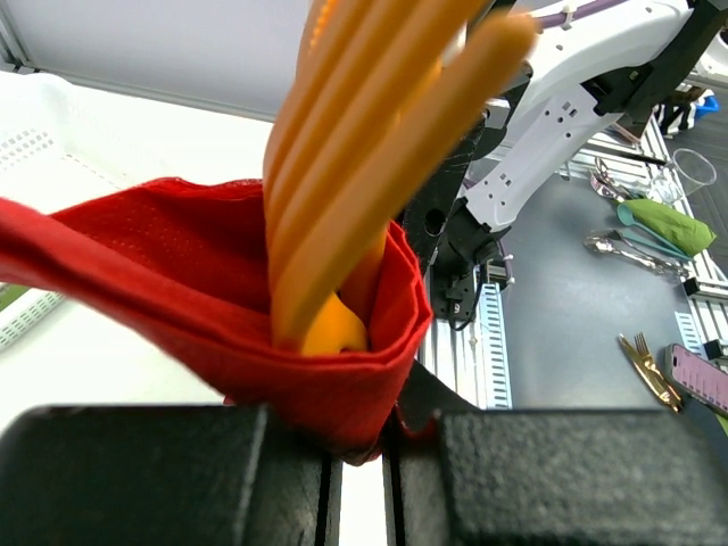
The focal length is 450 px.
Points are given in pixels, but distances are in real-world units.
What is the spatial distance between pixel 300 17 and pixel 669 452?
783mm

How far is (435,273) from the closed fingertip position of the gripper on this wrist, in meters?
0.55

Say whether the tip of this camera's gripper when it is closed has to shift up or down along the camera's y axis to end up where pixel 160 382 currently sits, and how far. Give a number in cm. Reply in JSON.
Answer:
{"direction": "down", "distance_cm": 11.2}

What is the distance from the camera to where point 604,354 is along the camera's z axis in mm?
701

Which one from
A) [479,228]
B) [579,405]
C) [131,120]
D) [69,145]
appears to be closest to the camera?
[579,405]

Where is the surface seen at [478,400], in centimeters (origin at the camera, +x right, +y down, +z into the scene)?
(2.9, 3.2, 11.5)

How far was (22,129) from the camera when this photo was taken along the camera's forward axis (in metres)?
0.62

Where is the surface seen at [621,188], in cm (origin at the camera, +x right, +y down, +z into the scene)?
(51.3, -17.9, 89.2)

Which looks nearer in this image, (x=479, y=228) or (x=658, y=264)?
(x=479, y=228)

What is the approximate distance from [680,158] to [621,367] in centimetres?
46.3

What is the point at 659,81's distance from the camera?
40.1 cm

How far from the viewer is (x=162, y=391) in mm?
88

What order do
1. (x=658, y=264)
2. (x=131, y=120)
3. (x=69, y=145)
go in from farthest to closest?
(x=658, y=264) > (x=131, y=120) > (x=69, y=145)

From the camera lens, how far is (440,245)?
2.213ft

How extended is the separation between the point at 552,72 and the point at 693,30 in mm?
150

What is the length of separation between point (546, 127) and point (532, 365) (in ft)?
1.14

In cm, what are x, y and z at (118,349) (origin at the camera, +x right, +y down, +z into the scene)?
(-31.0, 9.1, 54.8)

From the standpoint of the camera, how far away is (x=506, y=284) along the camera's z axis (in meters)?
0.72

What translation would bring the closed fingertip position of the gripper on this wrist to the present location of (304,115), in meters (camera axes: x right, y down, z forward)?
(-0.009, -0.045, -0.074)

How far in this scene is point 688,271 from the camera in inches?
32.58

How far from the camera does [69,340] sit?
1.772ft

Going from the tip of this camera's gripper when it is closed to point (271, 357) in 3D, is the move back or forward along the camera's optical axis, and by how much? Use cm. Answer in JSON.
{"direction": "back", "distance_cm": 8.1}

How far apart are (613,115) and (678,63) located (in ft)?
0.23

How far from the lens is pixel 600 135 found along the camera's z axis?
97.0cm

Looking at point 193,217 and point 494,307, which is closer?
point 193,217

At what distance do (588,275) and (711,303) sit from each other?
251 millimetres

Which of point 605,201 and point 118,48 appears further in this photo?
point 605,201
